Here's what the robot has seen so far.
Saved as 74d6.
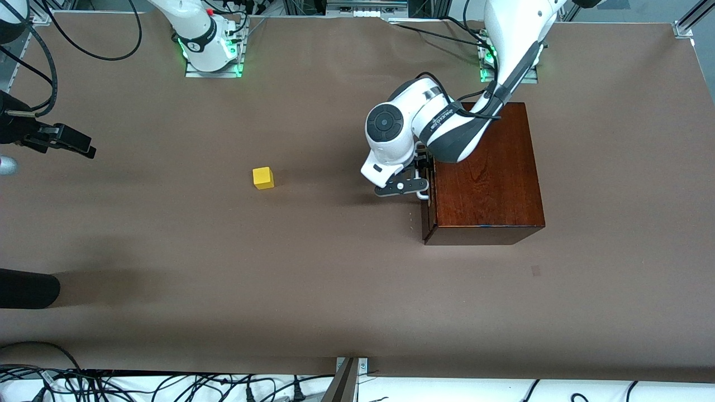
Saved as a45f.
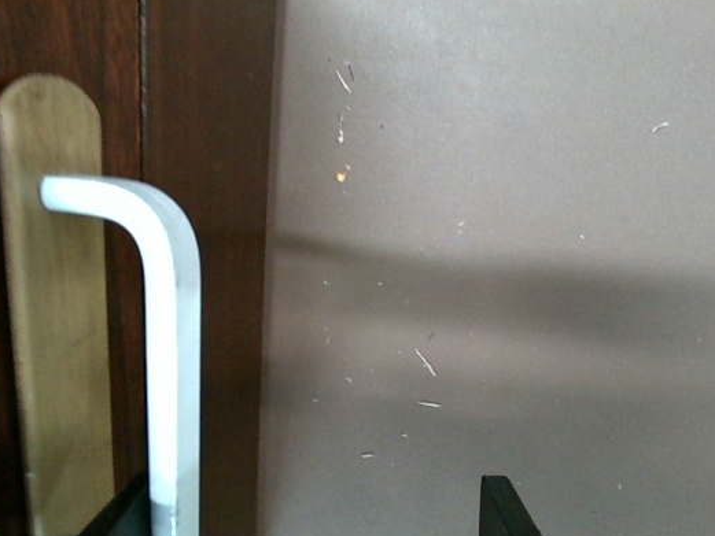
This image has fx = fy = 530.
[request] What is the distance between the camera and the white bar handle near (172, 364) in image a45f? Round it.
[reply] 12 cm
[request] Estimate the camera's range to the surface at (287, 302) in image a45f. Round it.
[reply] 28 cm
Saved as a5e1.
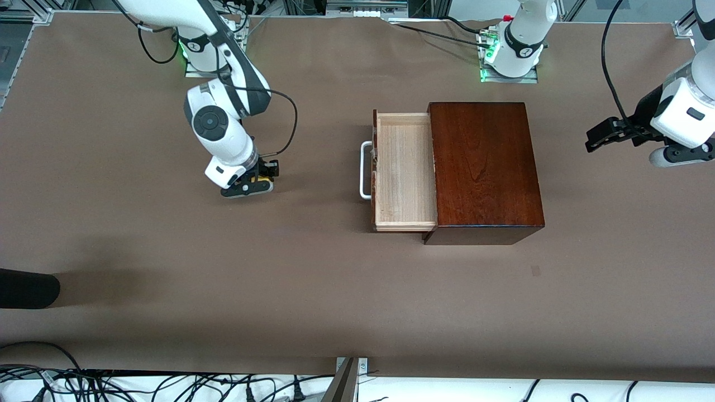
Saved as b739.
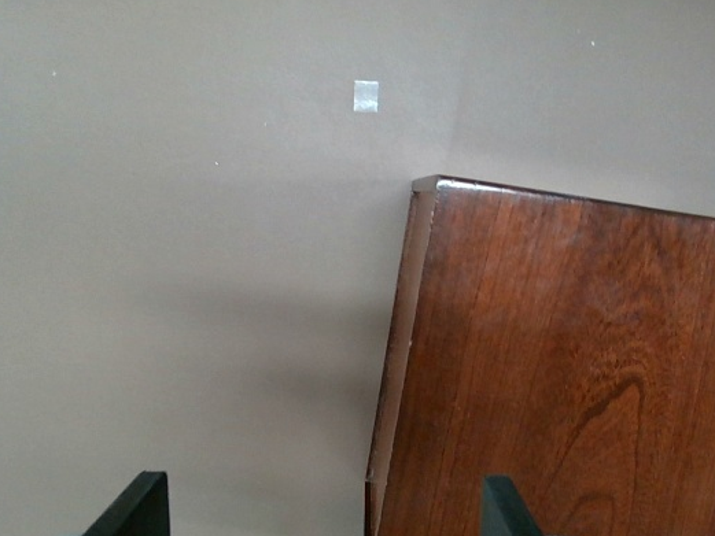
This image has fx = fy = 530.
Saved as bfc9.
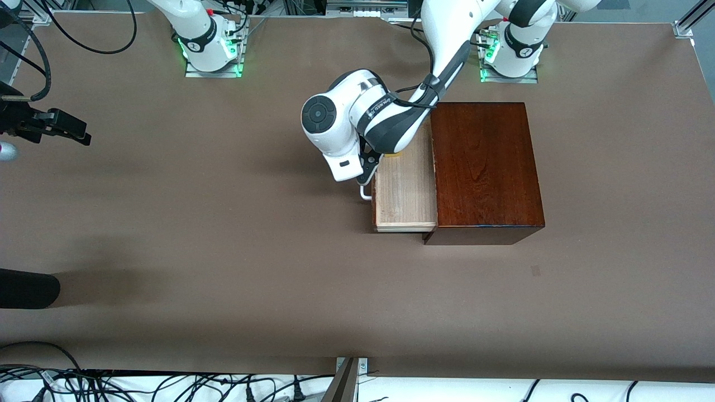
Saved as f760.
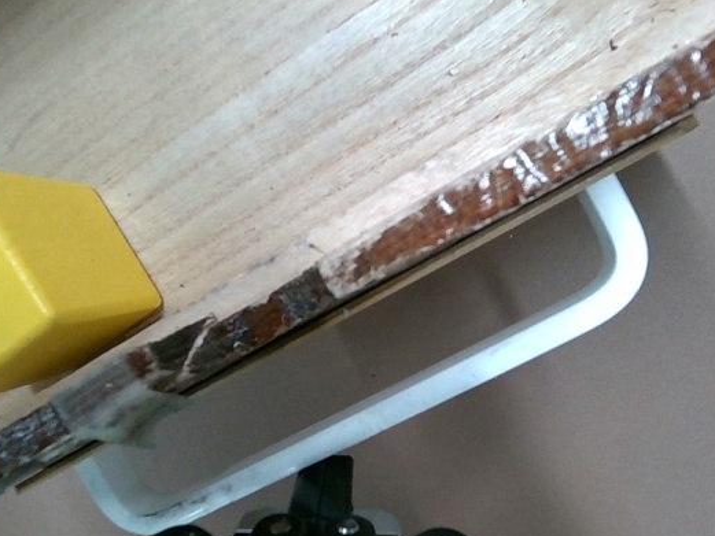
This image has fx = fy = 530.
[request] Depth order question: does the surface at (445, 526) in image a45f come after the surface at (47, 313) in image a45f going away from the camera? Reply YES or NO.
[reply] YES
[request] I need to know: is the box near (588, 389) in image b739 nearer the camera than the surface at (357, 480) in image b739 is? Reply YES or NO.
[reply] YES
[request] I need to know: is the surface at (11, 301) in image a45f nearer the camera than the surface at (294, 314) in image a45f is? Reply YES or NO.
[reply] YES
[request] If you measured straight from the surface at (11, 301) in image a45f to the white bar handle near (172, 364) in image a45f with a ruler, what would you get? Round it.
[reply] 4 cm
